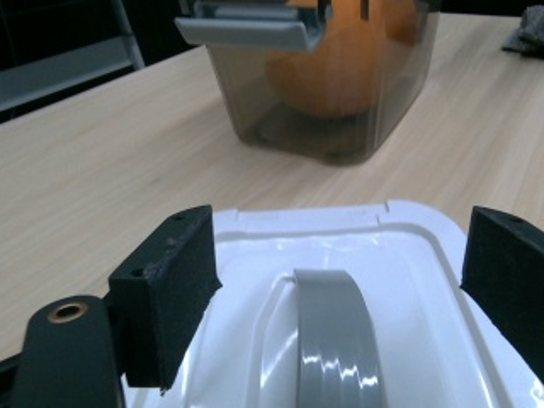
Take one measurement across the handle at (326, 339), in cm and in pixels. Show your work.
True size ≈ 2.5 cm
Edge pixels: (298, 339), (374, 339)
Apparent size = 374 - 298 = 76 px
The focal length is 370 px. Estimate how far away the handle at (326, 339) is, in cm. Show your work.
Depth = focal length · true size / apparent size = 370 · 2.5 / 76 = 12.2 cm
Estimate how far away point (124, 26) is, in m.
1.899
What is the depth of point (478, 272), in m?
0.096
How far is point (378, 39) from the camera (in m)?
0.221
